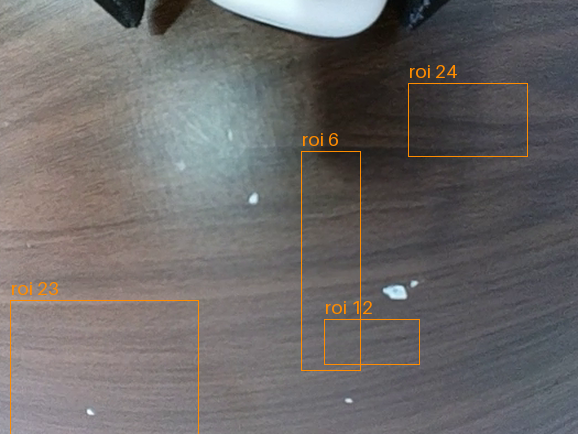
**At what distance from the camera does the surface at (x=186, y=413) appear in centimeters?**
13cm.

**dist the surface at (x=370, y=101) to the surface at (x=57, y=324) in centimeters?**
14cm.

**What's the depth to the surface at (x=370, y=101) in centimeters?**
10cm.

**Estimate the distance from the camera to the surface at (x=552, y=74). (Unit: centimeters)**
10cm.

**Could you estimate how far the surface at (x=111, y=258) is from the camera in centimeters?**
11cm.

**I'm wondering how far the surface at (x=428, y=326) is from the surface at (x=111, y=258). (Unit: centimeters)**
11cm.

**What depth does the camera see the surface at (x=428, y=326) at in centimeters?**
12cm.

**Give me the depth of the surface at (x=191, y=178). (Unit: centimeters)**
11cm.

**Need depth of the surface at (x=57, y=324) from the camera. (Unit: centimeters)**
12cm.

